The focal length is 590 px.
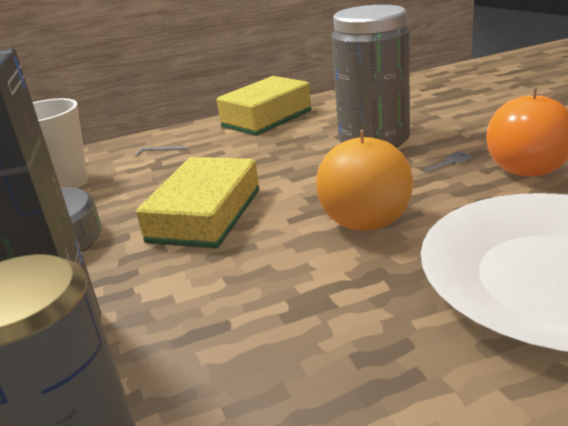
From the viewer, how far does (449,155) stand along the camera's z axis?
1.903 feet

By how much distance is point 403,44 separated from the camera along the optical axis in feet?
1.861

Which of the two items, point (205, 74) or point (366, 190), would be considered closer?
point (366, 190)

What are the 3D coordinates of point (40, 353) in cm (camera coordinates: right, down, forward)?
(-8.3, 4.8, 20.2)

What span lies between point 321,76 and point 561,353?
82.4 centimetres

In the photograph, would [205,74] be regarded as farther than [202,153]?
Yes

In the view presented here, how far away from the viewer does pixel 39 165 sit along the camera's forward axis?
332 millimetres

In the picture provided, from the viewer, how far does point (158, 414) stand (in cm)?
33.1

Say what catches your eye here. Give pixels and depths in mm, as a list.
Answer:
- hex key [159, 149]: 683 mm
- sponge [264, 105]: 686 mm
- plate [558, 272]: 398 mm

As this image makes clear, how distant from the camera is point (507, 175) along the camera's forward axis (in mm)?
539

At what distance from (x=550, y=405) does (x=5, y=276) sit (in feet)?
0.888

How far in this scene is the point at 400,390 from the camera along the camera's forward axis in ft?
1.071

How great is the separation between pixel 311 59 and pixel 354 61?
51.2 cm

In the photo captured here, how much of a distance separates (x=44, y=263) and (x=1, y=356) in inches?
1.67

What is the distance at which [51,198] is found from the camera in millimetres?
345

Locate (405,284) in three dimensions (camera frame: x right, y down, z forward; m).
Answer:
(0.086, 0.050, 0.411)

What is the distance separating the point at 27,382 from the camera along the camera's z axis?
0.669 feet
